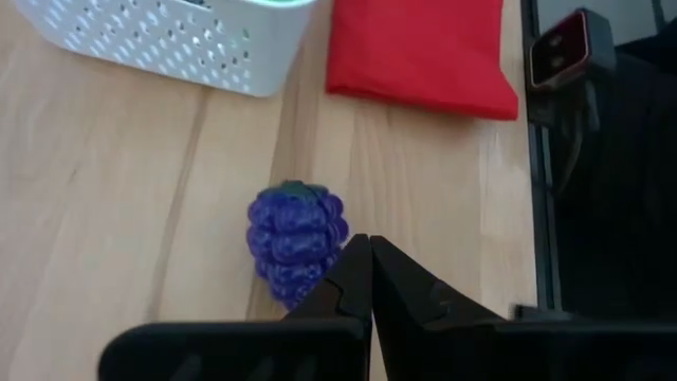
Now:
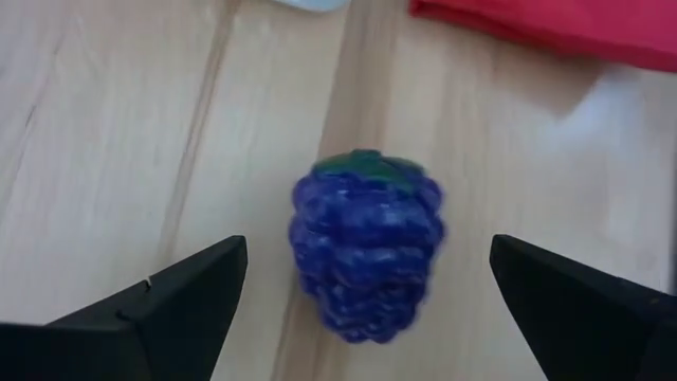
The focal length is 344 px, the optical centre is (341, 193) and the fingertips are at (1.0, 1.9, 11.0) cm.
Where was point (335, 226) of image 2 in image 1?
[272, 224]
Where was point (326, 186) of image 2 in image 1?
[266, 202]
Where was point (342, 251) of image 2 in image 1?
[277, 240]
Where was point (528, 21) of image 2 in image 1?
[400, 93]
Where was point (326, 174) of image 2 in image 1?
[267, 195]
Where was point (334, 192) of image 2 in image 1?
[271, 204]
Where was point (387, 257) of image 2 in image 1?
[304, 241]
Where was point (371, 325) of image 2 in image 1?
[299, 290]
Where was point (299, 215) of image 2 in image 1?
[253, 224]
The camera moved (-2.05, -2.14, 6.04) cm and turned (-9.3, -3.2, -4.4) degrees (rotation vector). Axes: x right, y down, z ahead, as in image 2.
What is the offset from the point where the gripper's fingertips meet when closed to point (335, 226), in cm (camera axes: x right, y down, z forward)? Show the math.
Same point in image 1: (272, 224)
Lens distortion: small
Without the rotation = (272, 224) rotated by (9.3, 3.2, 4.4) degrees = (292, 163)
Shift in y = 163 - 226 = -63 px
Pixels from centre = 163 - 193 = -30 px
Depth = (focal length * move down - pixels from centre * move ahead) / shift = (344 * (-2.14) - (-30) * 6.04) / (-63) = (-736.16 - (-181.2)) / (-63) = -554.96 / (-63) = 8.8 cm
Right of the camera = (x - centre x) * depth / focal length = (335 - 341) * 8.8 / 344 = -0.2 cm
Down from the camera = (y - centre y) * depth / focal length = (226 - 193) * 8.8 / 344 = 0.8 cm
Offset = (right, down, depth) - fingertips = (-0.2, 0.8, 8.8) - (1.0, 1.9, 11.0) = (-1.2, -1.1, -2.2) cm
Between the fingers? maybe
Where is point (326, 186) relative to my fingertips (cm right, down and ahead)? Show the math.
Same point in image 1: (266, 202)
Lens distortion: small
Without the rotation = (266, 202) rotated by (9.3, 3.2, 4.4) degrees = (287, 141)
Shift in y = 141 - 186 = -45 px
Pixels from centre = 141 - 193 = -52 px
Depth = (focal length * move down - pixels from centre * move ahead) / shift = (344 * (-2.14) - (-52) * 6.04) / (-45) = (-736.16 - (-314.08)) / (-45) = -422.08 / (-45) = 9.4 cm
Right of the camera = (x - centre x) * depth / focal length = (326 - 341) * 9.4 / 344 = -0.4 cm
Down from the camera = (y - centre y) * depth / focal length = (186 - 193) * 9.4 / 344 = -0.2 cm
Offset = (right, down, depth) - fingertips = (-0.4, -0.2, 9.4) - (1.0, 1.9, 11.0) = (-1.4, -2.1, -1.6) cm
Between the fingers? no
